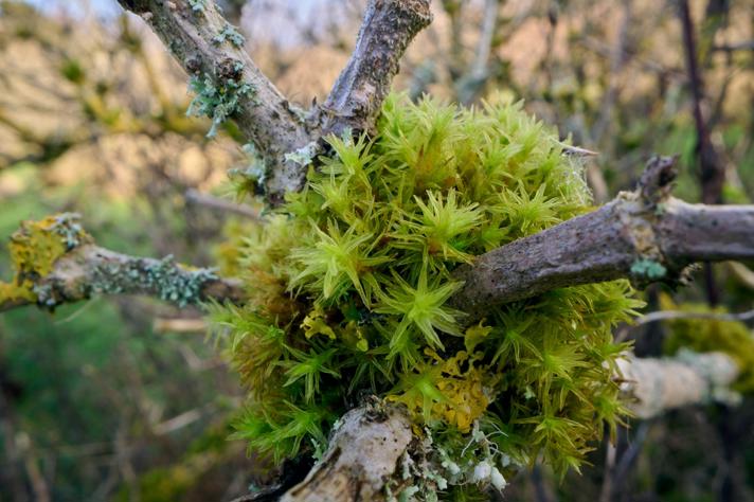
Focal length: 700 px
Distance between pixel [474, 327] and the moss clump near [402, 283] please approx. 1.1 centimeters
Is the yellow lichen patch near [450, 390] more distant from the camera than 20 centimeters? no
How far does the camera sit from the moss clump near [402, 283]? approx. 9.4 centimeters
